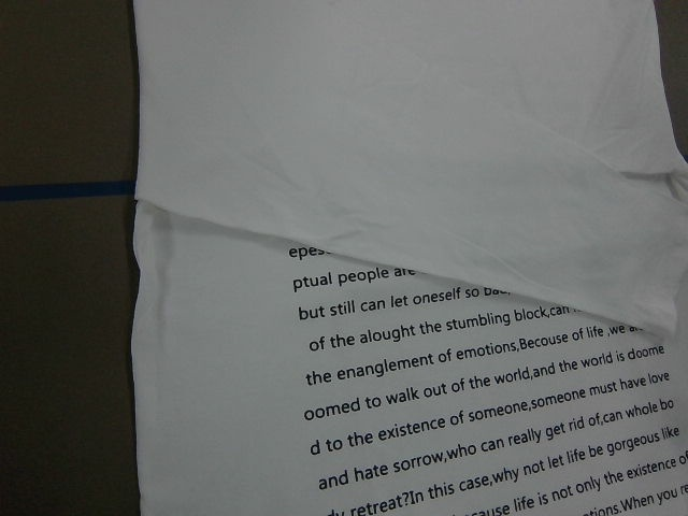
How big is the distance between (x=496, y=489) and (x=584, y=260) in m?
0.198

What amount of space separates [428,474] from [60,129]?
1.116 ft

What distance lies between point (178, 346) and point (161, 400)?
0.110ft

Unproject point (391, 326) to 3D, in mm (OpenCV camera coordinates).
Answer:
(34, 47, 361)

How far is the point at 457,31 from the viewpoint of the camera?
0.439m

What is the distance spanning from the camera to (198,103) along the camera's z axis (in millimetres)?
362

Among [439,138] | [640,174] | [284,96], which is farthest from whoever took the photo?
[640,174]

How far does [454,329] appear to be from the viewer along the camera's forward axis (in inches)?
14.69

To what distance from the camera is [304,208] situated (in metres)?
0.361

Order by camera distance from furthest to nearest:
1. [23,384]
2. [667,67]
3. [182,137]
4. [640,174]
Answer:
[667,67], [640,174], [182,137], [23,384]

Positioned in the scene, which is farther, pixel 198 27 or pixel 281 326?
pixel 198 27

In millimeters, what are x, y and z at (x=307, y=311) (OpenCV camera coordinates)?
(-25, 35, 344)

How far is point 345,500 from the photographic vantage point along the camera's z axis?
0.325 m

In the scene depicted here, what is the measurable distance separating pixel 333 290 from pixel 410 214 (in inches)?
3.38

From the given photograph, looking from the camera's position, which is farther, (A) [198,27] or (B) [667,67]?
(B) [667,67]

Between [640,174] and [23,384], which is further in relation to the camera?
[640,174]

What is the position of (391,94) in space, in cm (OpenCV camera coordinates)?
(3.8, -13.5, 40.5)

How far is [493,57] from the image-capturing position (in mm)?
443

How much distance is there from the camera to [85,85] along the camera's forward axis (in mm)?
342

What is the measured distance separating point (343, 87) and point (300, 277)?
6.24 inches

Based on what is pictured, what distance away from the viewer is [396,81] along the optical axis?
409mm

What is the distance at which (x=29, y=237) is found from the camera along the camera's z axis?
1.023 ft

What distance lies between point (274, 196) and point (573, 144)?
0.274m
